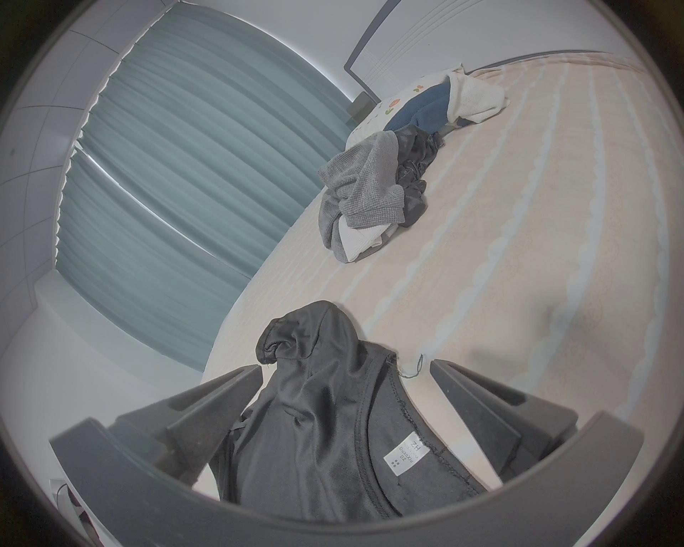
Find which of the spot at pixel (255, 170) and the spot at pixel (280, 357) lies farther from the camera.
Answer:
the spot at pixel (255, 170)
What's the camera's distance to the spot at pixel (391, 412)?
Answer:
13.1 centimetres
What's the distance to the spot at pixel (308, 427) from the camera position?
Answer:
17.4 centimetres
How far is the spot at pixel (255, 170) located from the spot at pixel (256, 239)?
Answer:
54.6 centimetres
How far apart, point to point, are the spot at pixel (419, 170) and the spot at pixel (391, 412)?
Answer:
36.9 centimetres
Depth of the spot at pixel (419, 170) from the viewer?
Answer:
30.2 centimetres
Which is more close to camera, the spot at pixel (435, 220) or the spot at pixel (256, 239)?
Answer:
the spot at pixel (435, 220)
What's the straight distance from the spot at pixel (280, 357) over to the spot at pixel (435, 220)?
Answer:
31.6 centimetres
